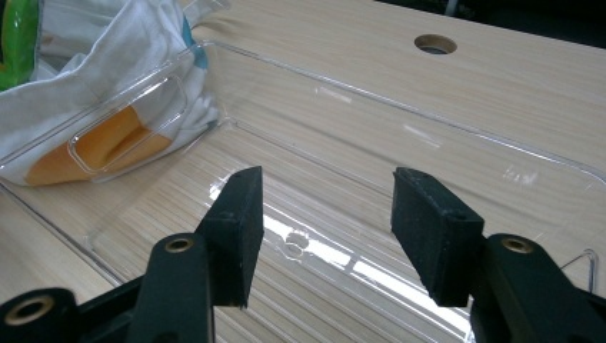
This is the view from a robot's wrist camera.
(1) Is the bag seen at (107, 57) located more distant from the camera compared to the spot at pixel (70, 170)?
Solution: No
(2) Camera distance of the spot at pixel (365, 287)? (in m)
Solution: Looks like 0.188 m.
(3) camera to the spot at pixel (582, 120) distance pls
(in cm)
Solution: It's roughly 27.8 cm from the lens.
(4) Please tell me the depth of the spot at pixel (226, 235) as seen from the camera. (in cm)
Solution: I'd estimate 7.2 cm.
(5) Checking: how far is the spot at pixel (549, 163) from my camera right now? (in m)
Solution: Depth: 0.247 m.
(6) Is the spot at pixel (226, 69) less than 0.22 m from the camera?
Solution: No
